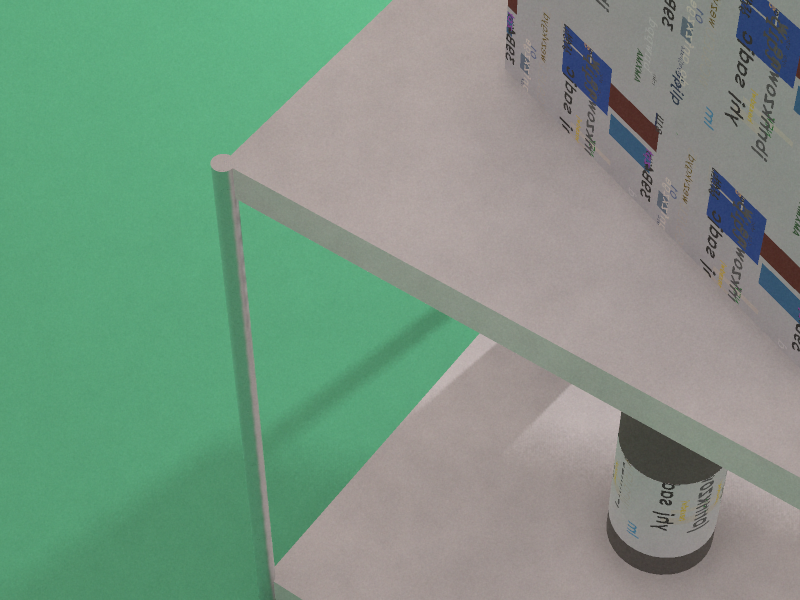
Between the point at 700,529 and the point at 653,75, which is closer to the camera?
the point at 653,75

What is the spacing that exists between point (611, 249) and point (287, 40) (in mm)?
531

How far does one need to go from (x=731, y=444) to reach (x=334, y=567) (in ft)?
1.108

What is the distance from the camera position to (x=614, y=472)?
0.940 meters

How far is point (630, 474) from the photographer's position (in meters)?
0.918

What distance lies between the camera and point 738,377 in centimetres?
68.3

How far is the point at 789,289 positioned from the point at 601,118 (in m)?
0.100

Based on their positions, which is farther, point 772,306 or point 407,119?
point 407,119

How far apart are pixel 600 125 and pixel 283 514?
346 millimetres

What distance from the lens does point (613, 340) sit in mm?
693

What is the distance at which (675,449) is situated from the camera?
35.14 inches

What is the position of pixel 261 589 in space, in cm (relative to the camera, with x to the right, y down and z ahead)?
(-6.4, 13.5, 96.6)

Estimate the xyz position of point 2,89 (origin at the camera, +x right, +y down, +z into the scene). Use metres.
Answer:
(-0.228, -0.121, 1.188)

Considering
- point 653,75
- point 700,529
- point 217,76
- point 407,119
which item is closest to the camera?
point 653,75

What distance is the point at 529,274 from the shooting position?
711 mm

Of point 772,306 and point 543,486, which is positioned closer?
point 772,306

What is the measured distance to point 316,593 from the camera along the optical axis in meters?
0.958

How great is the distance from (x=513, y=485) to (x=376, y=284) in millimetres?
155

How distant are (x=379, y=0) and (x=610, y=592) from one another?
0.431m

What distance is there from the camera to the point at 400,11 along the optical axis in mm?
794

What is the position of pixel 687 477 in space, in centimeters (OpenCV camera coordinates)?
(12.5, 7.7, 90.2)

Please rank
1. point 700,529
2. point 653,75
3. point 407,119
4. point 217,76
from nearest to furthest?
1. point 653,75
2. point 407,119
3. point 700,529
4. point 217,76

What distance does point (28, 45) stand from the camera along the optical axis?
1211mm
